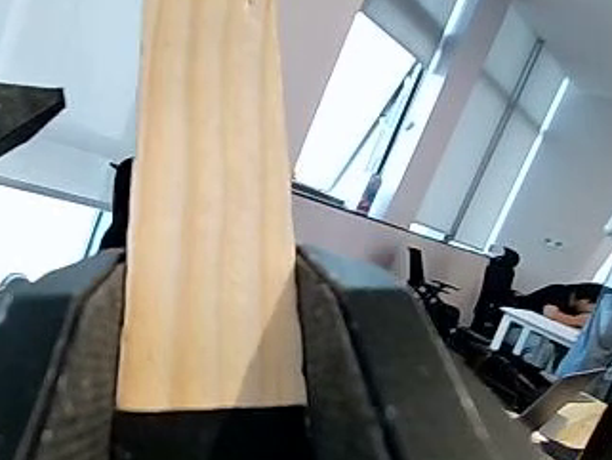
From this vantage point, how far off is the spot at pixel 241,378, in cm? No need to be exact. 9 cm.
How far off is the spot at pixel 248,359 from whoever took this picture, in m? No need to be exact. 0.09 m.
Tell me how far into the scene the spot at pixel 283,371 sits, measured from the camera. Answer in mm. 92 mm.
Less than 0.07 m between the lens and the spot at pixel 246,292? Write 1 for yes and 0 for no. 0
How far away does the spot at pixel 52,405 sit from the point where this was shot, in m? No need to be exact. 0.06 m.
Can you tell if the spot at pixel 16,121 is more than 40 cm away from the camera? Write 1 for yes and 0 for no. 0
